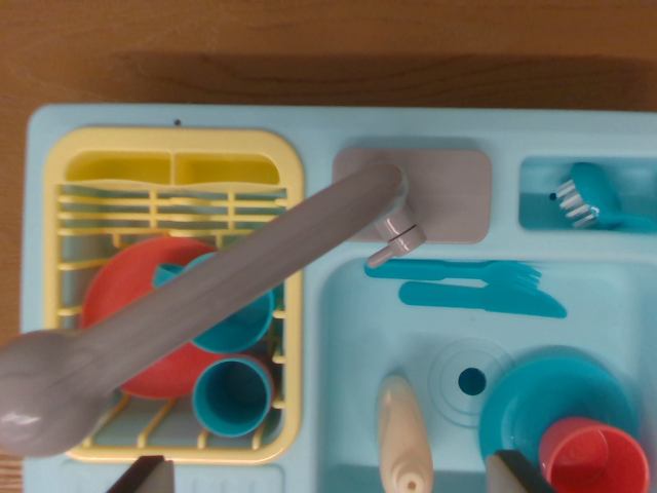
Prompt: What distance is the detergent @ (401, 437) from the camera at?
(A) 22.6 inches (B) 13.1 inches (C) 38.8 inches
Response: (B)

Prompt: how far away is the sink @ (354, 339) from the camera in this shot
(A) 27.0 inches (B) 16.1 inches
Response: (B)

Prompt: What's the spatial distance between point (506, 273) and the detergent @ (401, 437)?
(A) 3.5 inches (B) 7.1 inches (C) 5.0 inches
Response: (C)

